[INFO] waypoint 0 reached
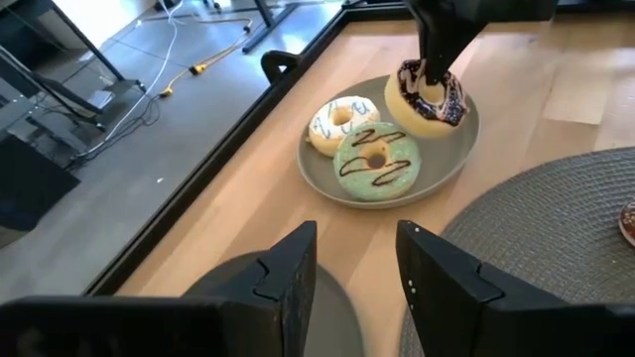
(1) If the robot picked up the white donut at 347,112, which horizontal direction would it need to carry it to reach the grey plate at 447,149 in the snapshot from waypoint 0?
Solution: Right.
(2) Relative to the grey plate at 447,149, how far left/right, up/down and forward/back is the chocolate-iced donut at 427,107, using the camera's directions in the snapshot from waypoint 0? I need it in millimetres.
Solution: Left: 30 millimeters, then up: 36 millimeters, then back: 30 millimeters.
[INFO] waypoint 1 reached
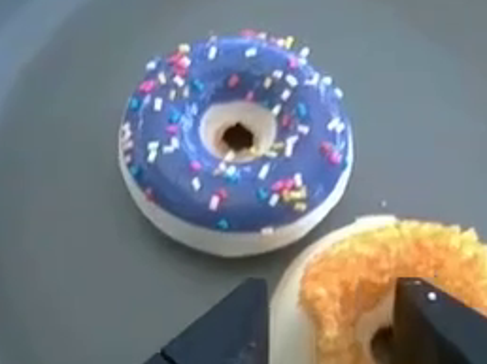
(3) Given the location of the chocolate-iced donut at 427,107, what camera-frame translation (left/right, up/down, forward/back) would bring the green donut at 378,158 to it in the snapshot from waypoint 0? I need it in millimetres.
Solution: Right: 40 millimeters, then up: 45 millimeters, then back: 25 millimeters.
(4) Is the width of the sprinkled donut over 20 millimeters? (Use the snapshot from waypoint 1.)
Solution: Yes.
